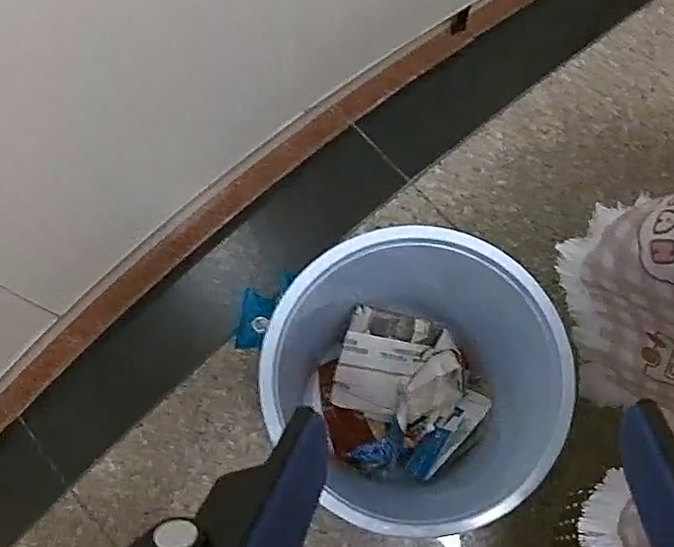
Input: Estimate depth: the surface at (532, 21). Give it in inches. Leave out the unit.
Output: 33.2
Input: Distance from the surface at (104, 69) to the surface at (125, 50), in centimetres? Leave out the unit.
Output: 2.1
